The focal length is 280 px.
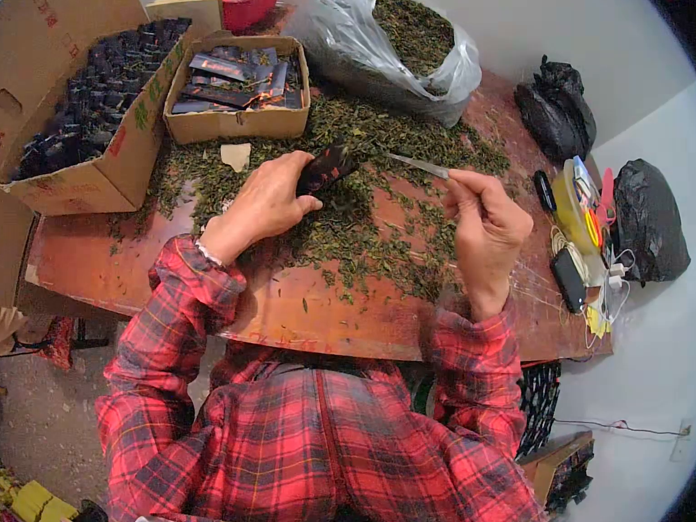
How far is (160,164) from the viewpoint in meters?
0.337

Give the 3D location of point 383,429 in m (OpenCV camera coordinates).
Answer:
(0.045, 0.187, 0.268)

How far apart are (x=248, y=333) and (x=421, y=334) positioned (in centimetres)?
25.3

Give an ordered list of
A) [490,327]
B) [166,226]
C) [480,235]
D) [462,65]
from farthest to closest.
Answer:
[462,65]
[166,226]
[490,327]
[480,235]

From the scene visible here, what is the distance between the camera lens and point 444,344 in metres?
0.332

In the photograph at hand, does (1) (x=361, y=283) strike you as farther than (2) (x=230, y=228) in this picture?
Yes

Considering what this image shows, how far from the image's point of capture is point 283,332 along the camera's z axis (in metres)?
0.351

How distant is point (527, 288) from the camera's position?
0.496 metres

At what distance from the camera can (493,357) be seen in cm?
28.3

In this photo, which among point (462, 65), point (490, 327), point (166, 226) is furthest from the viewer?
point (462, 65)

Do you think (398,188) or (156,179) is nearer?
(156,179)

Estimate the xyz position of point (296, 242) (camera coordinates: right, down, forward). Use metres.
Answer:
(-0.071, -0.025, 0.379)

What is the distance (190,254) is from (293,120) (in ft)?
0.806

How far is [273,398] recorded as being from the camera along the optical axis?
0.322 metres

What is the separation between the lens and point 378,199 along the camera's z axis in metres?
0.436

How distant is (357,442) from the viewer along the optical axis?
0.238m

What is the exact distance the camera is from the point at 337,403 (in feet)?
1.015

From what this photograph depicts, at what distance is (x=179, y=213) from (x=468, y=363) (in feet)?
1.415

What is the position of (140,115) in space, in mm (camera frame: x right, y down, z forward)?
(-265, -197, 252)

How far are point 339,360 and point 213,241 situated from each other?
0.980ft

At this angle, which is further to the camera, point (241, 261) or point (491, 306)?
point (241, 261)

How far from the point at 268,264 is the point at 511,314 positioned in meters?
0.452

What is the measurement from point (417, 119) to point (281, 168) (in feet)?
0.940
